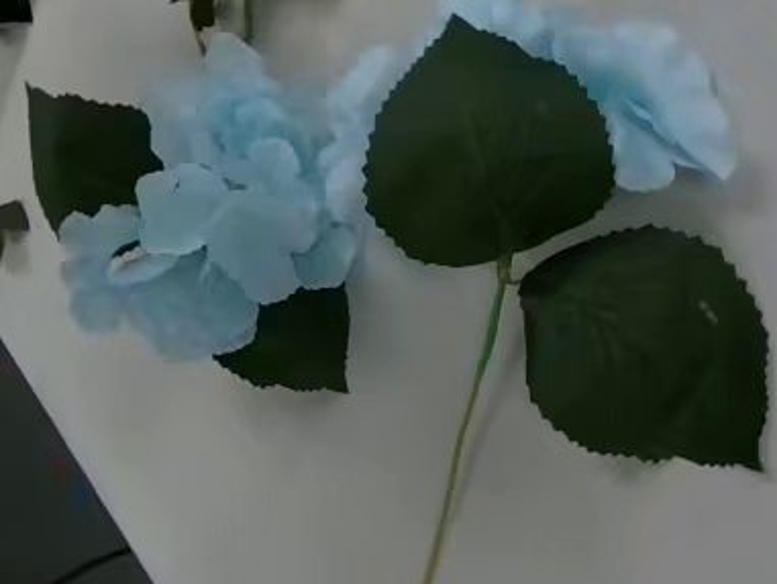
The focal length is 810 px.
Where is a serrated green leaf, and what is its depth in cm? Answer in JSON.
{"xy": [647, 344], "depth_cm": 28.4}
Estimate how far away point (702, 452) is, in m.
0.291
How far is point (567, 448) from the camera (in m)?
0.334
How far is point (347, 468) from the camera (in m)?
0.413
